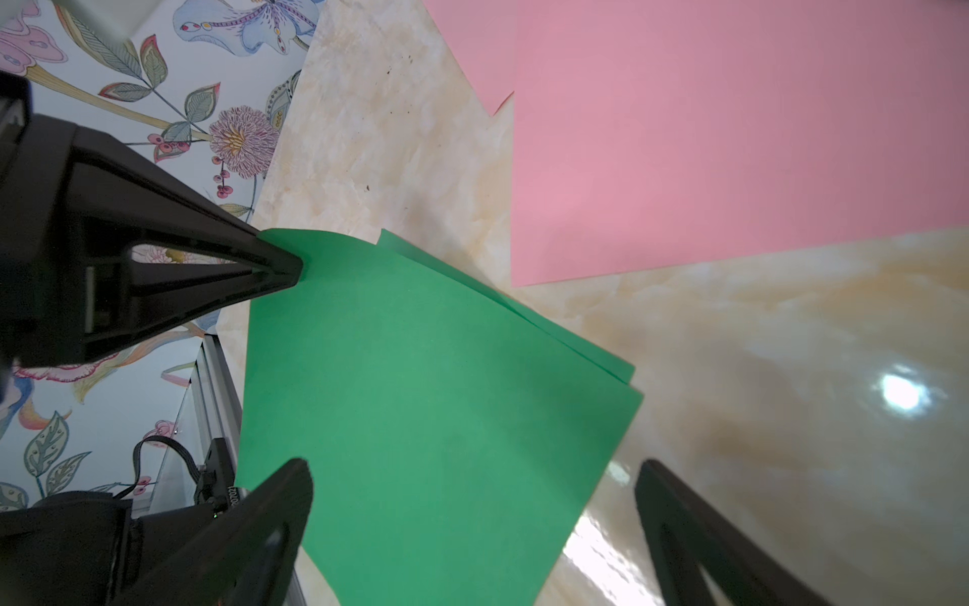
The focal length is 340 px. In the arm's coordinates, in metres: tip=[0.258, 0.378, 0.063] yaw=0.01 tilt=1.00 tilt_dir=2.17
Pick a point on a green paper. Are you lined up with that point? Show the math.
Green paper: at (455, 425)
Where the gripper would land if lowered vertically: (554, 465)
Error right in the picture ~ -0.049 m
Error up in the picture ~ 0.011 m
Picture right, in the arm's axes = (cos(yaw), sin(yaw)) = (cos(0.01), sin(0.01)) = (1.000, 0.010)
Picture up, in the arm's axes = (-sin(yaw), cos(yaw)) = (-0.010, 1.000)
Move = error right * picture right + error up * picture up = -0.049 * (1.000, 0.010) + 0.011 * (-0.010, 1.000) = (-0.049, 0.011) m
New position = tip + move = (0.258, 0.378) + (-0.049, 0.011) = (0.209, 0.389) m
Distance to move = sqrt((-0.049)**2 + 0.011**2) = 0.050 m
Lined up (within 0.02 m)? 0.050 >= 0.02, so no
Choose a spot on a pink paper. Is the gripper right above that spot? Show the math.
Pink paper: at (721, 129)
Where the gripper would land if lowered vertically: (554, 465)
Error right in the picture ~ 0.071 m
Error up in the picture ~ 0.104 m
Picture right, in the arm's axes = (cos(yaw), sin(yaw)) = (cos(0.01), sin(0.01)) = (1.000, 0.010)
Picture up, in the arm's axes = (-sin(yaw), cos(yaw)) = (-0.010, 1.000)
Move = error right * picture right + error up * picture up = 0.071 * (1.000, 0.010) + 0.104 * (-0.010, 1.000) = (0.070, 0.105) m
New position = tip + move = (0.258, 0.378) + (0.070, 0.105) = (0.328, 0.483) m
Distance to move = sqrt(0.070**2 + 0.105**2) = 0.126 m
Lined up (within 0.02 m)? 0.126 >= 0.02, so no
